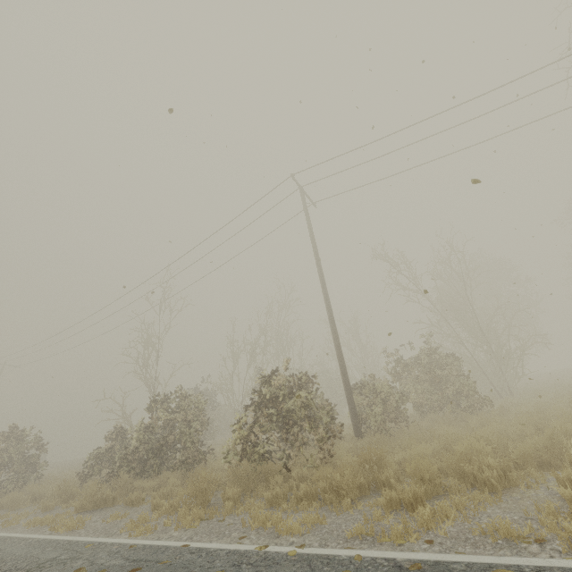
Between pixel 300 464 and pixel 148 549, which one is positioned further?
pixel 300 464

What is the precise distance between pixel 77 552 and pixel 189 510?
2289 millimetres

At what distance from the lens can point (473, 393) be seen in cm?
1148

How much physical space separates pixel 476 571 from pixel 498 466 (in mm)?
3124

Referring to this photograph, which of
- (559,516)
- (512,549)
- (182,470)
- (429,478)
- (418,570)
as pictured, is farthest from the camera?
(182,470)

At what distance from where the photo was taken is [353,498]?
5.19m

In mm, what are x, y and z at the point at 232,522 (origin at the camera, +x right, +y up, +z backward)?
(-979, -4352, -5266)

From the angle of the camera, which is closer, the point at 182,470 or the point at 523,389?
the point at 182,470

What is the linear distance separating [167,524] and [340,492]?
356cm

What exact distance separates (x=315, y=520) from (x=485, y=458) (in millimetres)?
3072

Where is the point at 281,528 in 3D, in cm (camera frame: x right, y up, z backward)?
(-8, -374, -440)

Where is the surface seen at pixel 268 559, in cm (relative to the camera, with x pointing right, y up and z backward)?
(-20, -316, -330)

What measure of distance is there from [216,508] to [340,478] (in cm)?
269

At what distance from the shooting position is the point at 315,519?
454 cm

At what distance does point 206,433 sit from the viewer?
20.9 m

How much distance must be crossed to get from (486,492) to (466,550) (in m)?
1.61

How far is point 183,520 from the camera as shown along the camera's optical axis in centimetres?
545

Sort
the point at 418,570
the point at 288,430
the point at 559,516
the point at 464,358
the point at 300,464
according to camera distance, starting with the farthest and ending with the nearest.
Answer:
the point at 464,358 → the point at 288,430 → the point at 300,464 → the point at 559,516 → the point at 418,570

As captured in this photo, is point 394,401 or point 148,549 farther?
point 394,401

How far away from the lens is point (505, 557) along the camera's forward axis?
2.62 m

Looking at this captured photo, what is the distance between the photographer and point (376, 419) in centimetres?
1001

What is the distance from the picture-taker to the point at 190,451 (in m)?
10.4

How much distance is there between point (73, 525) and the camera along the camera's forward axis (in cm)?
664
